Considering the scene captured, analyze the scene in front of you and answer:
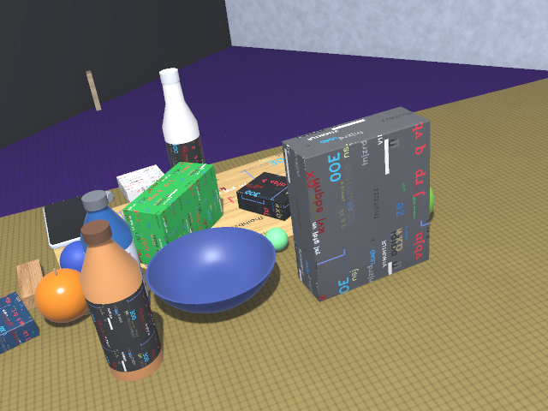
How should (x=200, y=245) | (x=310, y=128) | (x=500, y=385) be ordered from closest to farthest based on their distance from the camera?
(x=500, y=385) → (x=200, y=245) → (x=310, y=128)

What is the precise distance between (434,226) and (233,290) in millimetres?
322

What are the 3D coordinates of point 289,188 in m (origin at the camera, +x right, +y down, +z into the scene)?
(0.020, -0.021, 0.761)

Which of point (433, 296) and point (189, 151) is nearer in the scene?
point (433, 296)

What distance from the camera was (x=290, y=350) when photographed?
717 mm

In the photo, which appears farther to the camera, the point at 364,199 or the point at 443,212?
the point at 443,212

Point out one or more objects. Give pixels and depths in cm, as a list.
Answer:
- block (29, 281): 87.4 cm

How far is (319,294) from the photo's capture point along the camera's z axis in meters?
0.781

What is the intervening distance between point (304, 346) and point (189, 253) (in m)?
0.243

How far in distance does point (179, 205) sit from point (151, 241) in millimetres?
67

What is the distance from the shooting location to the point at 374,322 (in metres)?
0.742

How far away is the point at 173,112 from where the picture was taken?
3.251 feet

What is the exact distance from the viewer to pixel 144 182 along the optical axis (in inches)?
43.20

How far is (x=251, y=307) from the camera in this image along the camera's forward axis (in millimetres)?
795

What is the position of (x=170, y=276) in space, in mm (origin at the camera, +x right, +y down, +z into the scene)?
(-144, 99, 844)

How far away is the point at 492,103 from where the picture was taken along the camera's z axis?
1298 mm

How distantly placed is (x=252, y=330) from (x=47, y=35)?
344.5 cm

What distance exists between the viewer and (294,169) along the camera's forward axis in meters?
0.724
